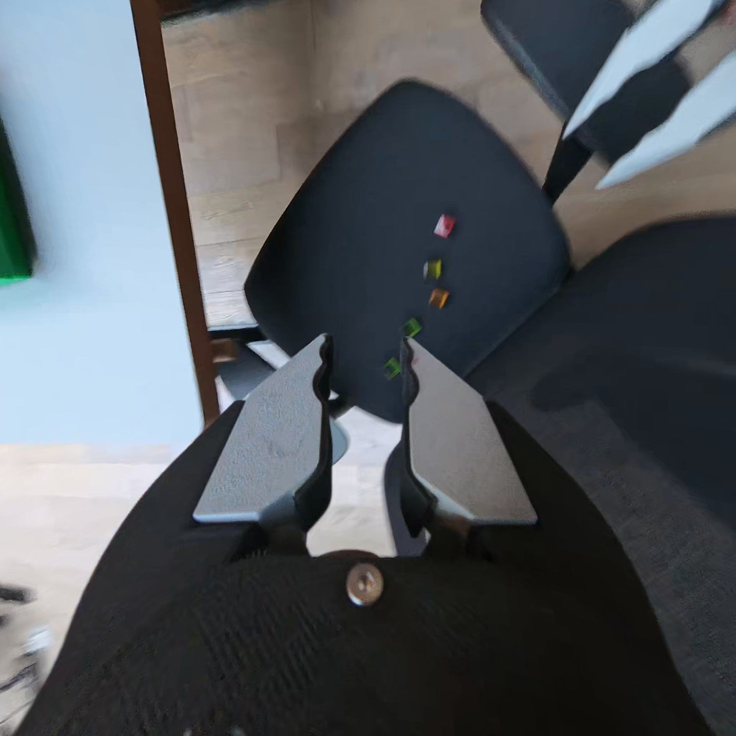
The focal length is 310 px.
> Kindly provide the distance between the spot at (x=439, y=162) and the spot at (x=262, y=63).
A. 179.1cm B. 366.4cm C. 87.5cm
C. 87.5cm
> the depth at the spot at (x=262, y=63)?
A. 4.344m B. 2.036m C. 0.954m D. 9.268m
C. 0.954m
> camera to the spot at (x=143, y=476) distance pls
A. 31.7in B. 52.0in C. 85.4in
B. 52.0in
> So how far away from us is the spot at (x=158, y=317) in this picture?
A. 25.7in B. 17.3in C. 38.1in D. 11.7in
D. 11.7in
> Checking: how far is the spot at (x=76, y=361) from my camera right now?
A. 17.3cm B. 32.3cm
B. 32.3cm
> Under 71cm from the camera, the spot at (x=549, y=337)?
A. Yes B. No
A. Yes
